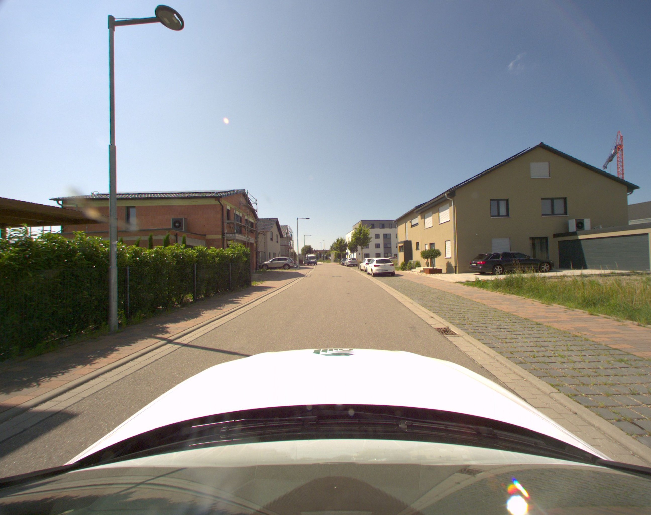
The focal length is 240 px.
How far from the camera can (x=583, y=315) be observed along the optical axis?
5666 millimetres

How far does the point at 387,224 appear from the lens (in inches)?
2839

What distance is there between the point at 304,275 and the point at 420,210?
1288 cm

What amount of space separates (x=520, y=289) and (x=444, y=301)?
336 cm

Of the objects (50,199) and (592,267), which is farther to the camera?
(50,199)

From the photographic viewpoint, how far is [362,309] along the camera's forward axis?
7318 millimetres

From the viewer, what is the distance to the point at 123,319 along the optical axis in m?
5.28

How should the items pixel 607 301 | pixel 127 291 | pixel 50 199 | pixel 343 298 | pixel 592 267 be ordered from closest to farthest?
1. pixel 127 291
2. pixel 607 301
3. pixel 343 298
4. pixel 592 267
5. pixel 50 199

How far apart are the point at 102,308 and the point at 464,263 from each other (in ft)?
64.2

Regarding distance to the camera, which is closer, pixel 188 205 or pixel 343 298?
pixel 343 298

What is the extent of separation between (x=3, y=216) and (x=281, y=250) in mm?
43211

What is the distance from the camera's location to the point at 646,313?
200 inches

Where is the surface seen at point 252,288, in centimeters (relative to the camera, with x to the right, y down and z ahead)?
(-378, 155, 1189)

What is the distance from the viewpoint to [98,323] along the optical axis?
5.17 m

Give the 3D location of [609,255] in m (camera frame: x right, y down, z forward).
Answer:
(16.79, -0.05, 14.61)

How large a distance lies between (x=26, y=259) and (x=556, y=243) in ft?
84.3

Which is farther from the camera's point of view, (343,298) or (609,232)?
(609,232)

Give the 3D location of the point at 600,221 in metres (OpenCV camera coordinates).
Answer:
(20.12, -2.54, 18.09)

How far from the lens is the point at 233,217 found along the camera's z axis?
21.0 metres

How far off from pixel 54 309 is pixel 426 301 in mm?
9013

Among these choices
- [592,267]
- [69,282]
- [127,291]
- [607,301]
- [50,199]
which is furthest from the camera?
[50,199]

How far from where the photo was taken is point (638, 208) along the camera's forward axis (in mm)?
38979

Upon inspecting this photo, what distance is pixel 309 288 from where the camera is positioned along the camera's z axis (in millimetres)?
12009
